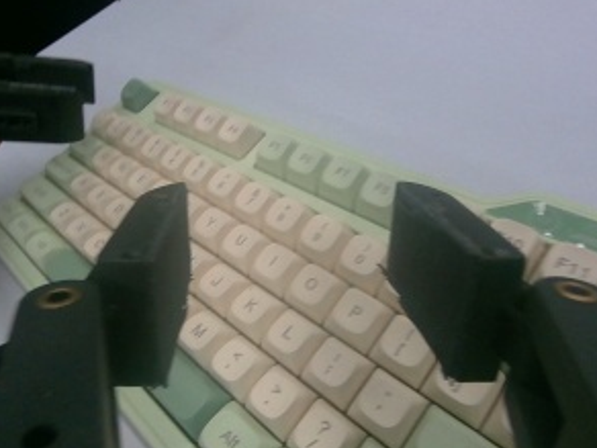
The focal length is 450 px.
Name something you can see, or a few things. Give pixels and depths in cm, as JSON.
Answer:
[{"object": "keyboard", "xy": [287, 244], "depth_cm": 17.8}]

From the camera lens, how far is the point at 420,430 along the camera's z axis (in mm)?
127

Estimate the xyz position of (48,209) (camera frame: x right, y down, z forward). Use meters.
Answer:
(-0.132, -0.008, 0.223)

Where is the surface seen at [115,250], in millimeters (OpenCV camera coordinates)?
(-33, 5, 77)

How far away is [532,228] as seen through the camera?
6.13 inches

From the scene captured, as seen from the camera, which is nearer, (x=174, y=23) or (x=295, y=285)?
(x=295, y=285)

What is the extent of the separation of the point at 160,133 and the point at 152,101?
34mm

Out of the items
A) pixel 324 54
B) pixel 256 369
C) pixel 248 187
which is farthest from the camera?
pixel 324 54

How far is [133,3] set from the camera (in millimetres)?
438

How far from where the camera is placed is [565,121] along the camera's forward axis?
0.715 ft

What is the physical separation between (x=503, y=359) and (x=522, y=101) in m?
0.187

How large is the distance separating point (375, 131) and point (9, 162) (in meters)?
0.260

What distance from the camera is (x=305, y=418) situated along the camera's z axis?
13.4 cm

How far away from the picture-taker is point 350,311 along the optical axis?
15.3 centimetres

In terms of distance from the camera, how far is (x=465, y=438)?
12.3 cm

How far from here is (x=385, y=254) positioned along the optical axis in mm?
159

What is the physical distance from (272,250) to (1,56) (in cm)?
18.0

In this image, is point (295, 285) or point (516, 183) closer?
point (295, 285)
